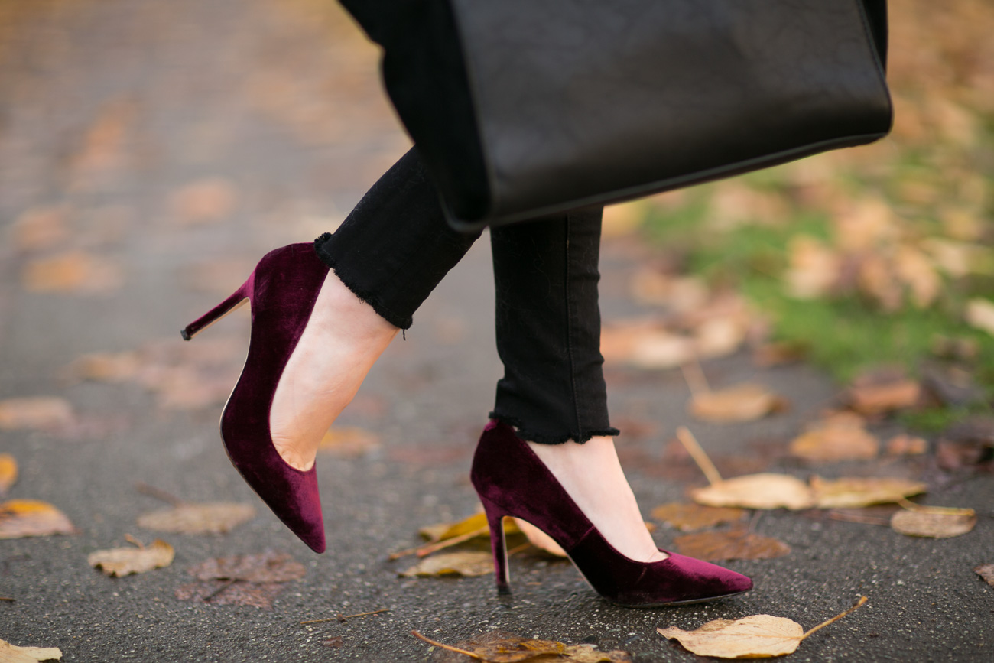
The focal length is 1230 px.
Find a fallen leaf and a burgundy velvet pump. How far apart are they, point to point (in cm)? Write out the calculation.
Fallen leaf: at (242, 580), depth ≈ 102.0 cm
Burgundy velvet pump: at (259, 381), depth ≈ 93.5 cm
Gap in the image plane ≈ 17.2 cm
Depth gap = 102.0 − 93.5 = 8.5 cm
Total distance = √(gap in the image plane² + depth gap²) = √(17.2² + 8.5²) = 19.2 cm
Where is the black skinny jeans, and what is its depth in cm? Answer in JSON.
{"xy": [524, 292], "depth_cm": 93.4}
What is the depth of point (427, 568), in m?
1.04
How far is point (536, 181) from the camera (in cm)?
74.1
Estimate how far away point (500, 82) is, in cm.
74.3
